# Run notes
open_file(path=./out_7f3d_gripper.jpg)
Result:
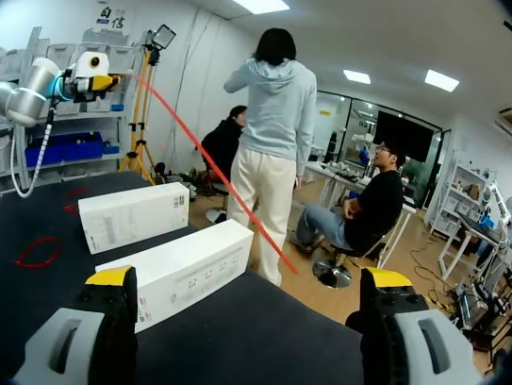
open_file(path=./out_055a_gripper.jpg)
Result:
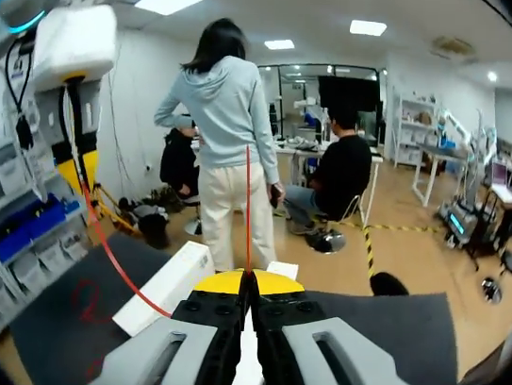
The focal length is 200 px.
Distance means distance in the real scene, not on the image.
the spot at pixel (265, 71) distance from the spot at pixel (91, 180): 6.2 m
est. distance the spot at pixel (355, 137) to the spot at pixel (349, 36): 3.2 m
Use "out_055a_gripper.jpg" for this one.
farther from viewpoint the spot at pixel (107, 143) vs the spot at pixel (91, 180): The spot at pixel (107, 143)
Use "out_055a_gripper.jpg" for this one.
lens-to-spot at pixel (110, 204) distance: 2.0 m
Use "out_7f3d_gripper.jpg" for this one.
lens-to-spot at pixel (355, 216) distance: 1.2 m
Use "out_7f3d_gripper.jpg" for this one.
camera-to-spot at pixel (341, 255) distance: 1.5 m
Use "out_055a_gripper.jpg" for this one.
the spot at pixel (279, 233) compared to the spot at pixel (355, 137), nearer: The spot at pixel (355, 137)
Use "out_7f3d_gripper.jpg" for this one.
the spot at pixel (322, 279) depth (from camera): 1.5 m
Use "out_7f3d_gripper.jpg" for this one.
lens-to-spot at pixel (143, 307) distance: 0.2 m
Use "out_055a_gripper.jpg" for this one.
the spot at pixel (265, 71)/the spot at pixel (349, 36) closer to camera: The spot at pixel (349, 36)
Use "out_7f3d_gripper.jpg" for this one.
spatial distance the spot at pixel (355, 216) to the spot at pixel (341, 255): 0.5 m
